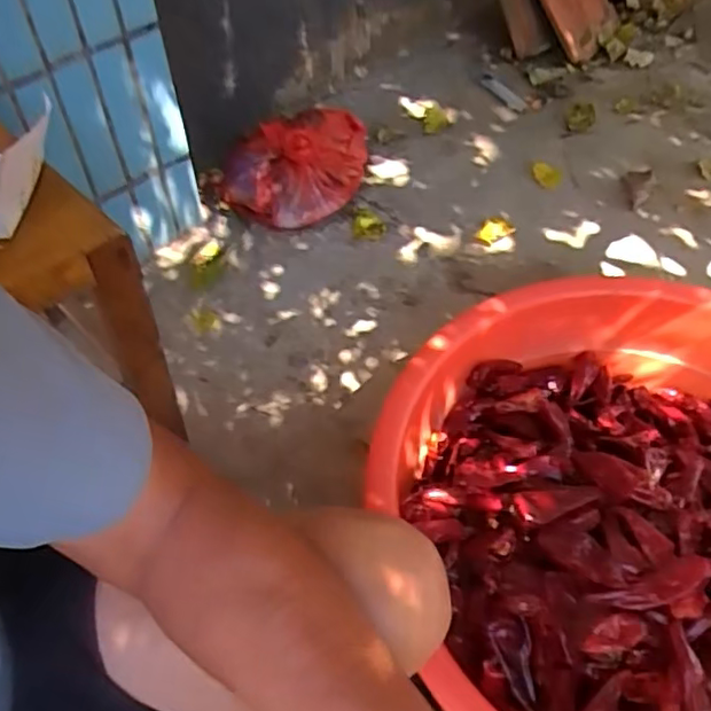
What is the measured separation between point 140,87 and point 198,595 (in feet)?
2.740

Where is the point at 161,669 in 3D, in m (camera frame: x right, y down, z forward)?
(-0.109, 0.175, 0.377)

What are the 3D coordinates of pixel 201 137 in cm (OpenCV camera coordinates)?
(-27.0, -38.2, 118.7)

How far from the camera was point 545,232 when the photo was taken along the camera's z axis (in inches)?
43.81

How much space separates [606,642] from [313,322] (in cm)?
64.6

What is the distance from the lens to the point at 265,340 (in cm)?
103.5

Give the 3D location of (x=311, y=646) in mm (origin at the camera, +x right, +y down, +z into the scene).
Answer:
(-18, 119, 277)

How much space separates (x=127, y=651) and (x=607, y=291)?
0.661m

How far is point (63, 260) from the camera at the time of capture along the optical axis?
0.569 m

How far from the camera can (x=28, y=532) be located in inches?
11.09

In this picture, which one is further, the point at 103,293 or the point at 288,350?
the point at 288,350

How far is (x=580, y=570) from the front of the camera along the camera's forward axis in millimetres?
579

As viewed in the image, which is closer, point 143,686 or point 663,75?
point 143,686

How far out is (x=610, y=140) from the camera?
4.124 ft

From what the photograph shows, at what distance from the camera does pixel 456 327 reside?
0.771 metres

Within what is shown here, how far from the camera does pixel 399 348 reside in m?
1.023

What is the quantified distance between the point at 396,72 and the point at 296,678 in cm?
128.8

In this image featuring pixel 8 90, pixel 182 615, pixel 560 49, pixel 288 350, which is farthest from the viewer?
pixel 560 49

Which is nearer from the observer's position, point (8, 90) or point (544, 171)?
point (8, 90)

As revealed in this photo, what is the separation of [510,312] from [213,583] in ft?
1.909

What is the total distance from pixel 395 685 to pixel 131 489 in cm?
13.7

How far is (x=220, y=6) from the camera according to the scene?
1105mm

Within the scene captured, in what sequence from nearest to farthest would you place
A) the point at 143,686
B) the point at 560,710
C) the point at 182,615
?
the point at 182,615 → the point at 143,686 → the point at 560,710
